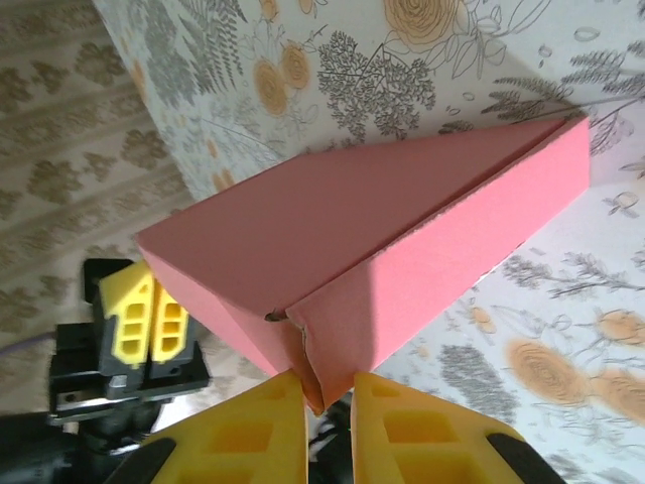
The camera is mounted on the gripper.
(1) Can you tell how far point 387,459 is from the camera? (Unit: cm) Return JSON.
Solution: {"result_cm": 5.8}
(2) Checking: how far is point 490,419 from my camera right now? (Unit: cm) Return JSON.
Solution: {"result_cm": 6.8}
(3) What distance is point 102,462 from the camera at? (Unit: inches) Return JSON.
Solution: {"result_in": 11.2}
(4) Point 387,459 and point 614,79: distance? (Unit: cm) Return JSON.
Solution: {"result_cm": 13.5}
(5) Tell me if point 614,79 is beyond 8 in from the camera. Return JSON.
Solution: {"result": false}
